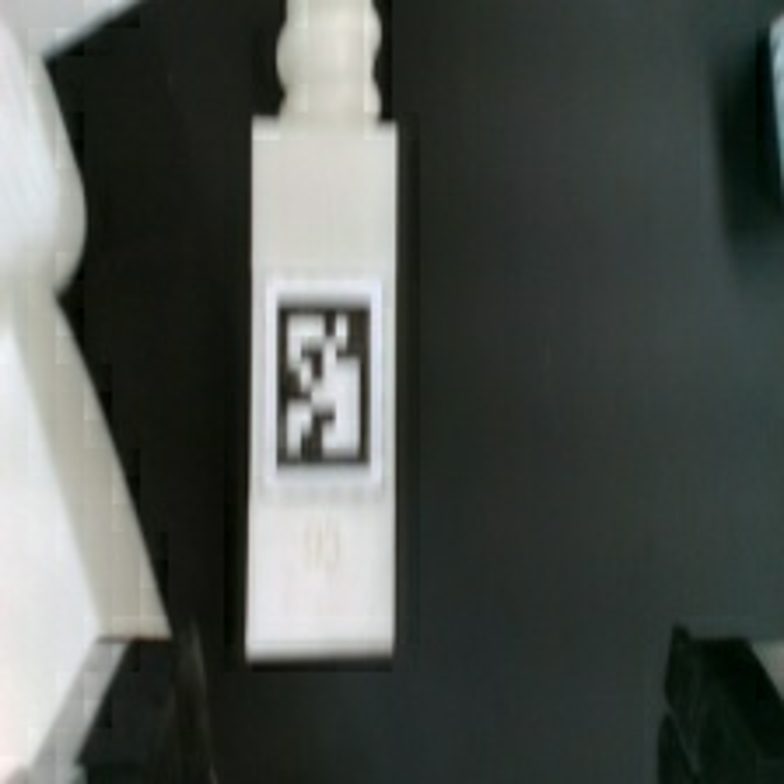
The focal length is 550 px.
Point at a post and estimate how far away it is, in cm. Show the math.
Position in the image: (323, 526)
Endpoints: (252, 330), (392, 331)
Apparent span = √((392 - 252)² + (331 - 330)²) = 140 px
True span ≈ 2.9 cm
Distance = focal length × true span / apparent span = 550 × 2.9 / 140 = 11.4 cm
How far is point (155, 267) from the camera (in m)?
0.146
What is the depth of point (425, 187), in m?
0.149
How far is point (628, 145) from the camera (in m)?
0.152
